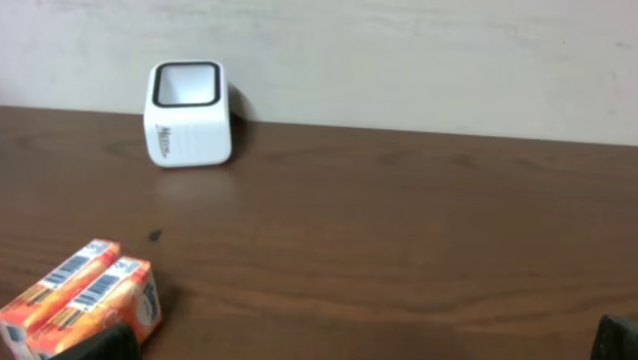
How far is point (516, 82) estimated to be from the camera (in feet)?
1.835

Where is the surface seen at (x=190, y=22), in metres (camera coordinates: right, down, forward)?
(-0.158, -0.195, 0.581)

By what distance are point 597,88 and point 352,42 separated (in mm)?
318

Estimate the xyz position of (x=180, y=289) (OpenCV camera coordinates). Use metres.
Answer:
(-0.102, 0.082, 0.345)

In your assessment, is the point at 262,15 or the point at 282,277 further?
the point at 262,15

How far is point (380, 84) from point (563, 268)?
325 mm

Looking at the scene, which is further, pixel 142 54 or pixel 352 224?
pixel 142 54

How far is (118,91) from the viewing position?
2.099 ft

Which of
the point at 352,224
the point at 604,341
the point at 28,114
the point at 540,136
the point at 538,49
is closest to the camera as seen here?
the point at 604,341

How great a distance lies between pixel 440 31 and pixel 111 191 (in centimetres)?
41.1

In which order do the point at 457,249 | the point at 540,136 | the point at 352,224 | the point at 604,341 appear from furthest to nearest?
the point at 540,136
the point at 352,224
the point at 457,249
the point at 604,341

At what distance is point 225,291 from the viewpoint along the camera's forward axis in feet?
1.123

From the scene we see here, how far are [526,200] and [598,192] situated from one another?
0.091 metres

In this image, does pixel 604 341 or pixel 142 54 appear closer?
pixel 604 341

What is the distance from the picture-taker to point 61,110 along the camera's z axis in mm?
664

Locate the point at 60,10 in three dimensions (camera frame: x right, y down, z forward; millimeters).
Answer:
(-322, -212, 598)

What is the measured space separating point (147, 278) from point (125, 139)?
337mm

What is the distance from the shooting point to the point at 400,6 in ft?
1.761

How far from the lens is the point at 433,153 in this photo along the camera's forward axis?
547 mm

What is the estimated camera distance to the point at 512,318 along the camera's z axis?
31.2cm

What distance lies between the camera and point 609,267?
36.0 cm

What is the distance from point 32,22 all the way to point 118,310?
1.659 ft

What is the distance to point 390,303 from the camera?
0.328 meters
